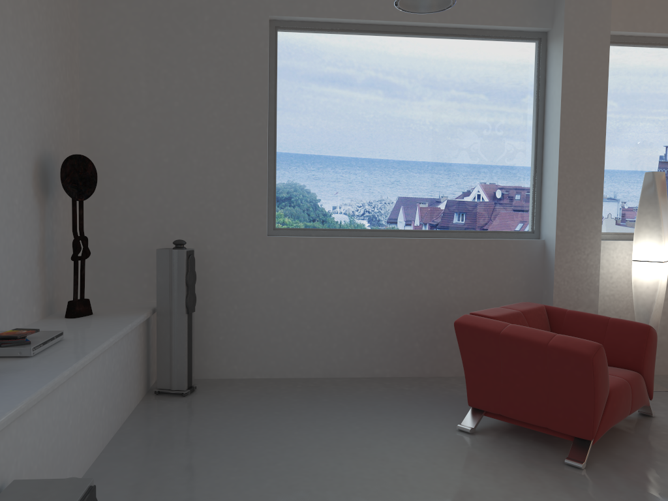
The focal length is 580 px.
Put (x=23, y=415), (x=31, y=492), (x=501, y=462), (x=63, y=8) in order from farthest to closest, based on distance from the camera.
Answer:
(x=63, y=8)
(x=501, y=462)
(x=23, y=415)
(x=31, y=492)

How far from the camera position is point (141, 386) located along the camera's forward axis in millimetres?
4279

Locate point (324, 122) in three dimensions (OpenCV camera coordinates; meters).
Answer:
(-0.08, -1.09, 4.93)

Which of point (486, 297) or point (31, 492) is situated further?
point (486, 297)

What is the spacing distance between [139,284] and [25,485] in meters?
2.72

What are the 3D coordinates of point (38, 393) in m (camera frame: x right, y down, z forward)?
(-1.21, 0.58, 2.36)

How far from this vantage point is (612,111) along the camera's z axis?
5145 millimetres

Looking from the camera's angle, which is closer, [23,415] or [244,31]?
[23,415]

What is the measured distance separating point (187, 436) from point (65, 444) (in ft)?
3.02

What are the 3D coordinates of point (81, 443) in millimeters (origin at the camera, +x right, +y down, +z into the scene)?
(-1315, 1006, 3009)

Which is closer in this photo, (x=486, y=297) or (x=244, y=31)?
(x=244, y=31)

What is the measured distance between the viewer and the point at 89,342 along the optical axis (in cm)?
326

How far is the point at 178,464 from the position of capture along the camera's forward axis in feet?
10.5

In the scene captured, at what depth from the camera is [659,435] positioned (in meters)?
3.74

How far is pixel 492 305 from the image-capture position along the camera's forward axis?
503 cm

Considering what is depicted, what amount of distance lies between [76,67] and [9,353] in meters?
2.60

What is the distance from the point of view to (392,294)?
4945mm

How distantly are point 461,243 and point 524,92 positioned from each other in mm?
1440

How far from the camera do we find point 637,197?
5.21 m

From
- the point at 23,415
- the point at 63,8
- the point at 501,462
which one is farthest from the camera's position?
the point at 63,8

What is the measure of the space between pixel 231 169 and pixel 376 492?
2.85 m

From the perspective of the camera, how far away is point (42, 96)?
12.9 ft

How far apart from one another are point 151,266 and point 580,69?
388 centimetres
